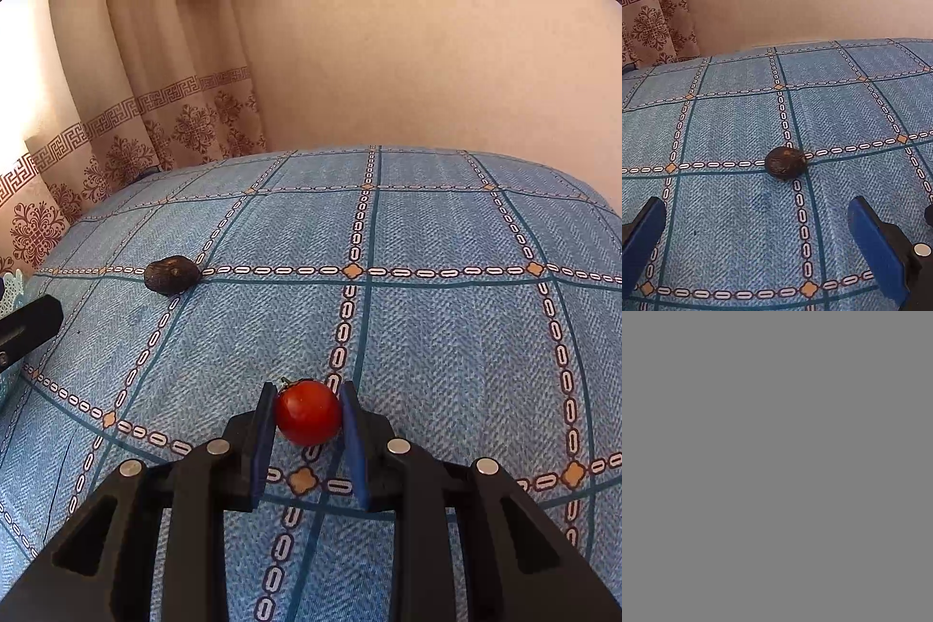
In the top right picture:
For the dark wrinkled avocado at pixel [784, 164], the width is 3.7 centimeters.
The camera sees the dark wrinkled avocado at pixel [784, 164] at a depth of 20.7 centimeters.
